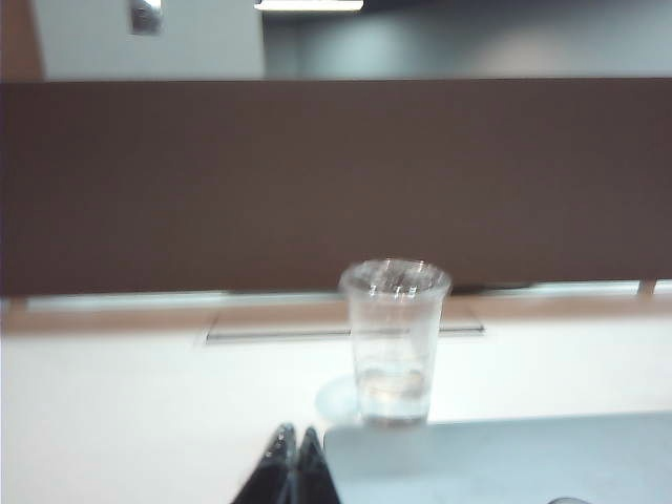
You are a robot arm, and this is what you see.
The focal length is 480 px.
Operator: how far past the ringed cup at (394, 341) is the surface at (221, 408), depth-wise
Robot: ~0.082 m
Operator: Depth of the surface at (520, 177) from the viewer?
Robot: ~0.709 m
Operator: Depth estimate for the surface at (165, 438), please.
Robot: ~0.429 m
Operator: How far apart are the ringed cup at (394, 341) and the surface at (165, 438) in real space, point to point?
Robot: ~0.225 m
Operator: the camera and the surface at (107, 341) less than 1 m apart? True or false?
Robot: True
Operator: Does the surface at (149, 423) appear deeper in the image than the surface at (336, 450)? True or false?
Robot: True
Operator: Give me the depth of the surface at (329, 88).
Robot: ~0.658 m
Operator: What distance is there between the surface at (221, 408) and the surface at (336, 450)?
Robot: ~0.147 m
